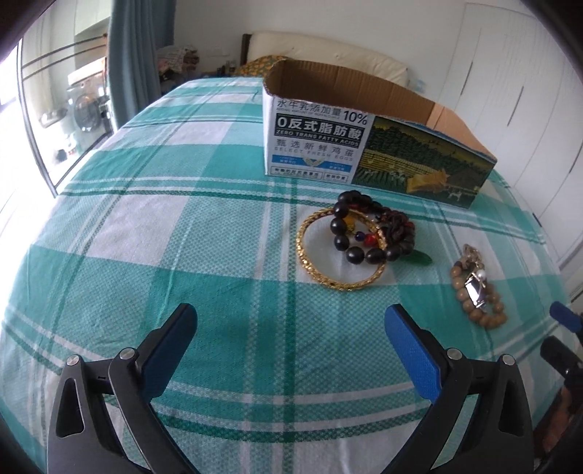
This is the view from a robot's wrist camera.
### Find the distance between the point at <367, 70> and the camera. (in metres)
1.689

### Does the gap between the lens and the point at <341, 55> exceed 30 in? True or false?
True.

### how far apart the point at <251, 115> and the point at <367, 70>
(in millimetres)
2227

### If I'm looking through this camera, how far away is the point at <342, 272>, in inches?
6.0

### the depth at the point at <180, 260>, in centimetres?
14.1

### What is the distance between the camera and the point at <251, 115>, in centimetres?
31.3

